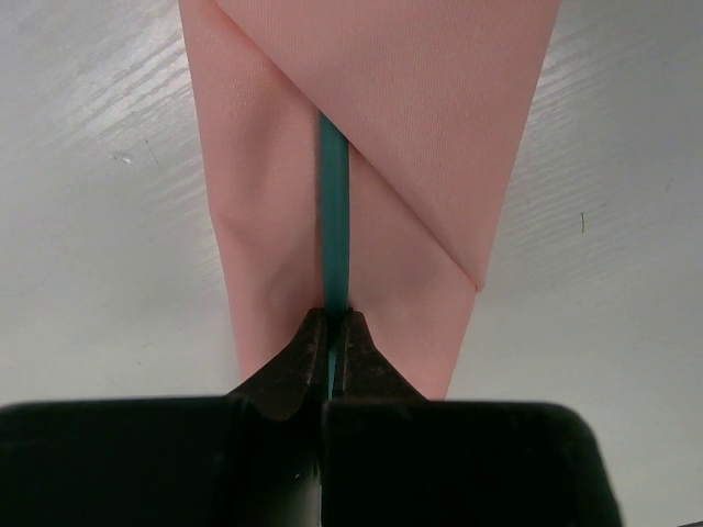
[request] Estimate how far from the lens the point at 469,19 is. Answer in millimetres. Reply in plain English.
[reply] The point at 469,19 lies at roughly 111 millimetres from the camera.
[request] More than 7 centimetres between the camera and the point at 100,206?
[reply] Yes
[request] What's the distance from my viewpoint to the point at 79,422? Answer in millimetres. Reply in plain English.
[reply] The camera sees the point at 79,422 at a depth of 32 millimetres.
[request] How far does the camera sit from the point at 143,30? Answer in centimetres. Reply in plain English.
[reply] The point at 143,30 is at a depth of 11.0 centimetres.
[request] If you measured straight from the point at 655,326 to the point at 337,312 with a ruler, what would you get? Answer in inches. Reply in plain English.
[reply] The 3D distance between the point at 655,326 and the point at 337,312 comes to 5.6 inches.
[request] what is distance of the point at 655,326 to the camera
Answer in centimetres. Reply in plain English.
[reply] The z-distance from the camera to the point at 655,326 is 18.3 centimetres.
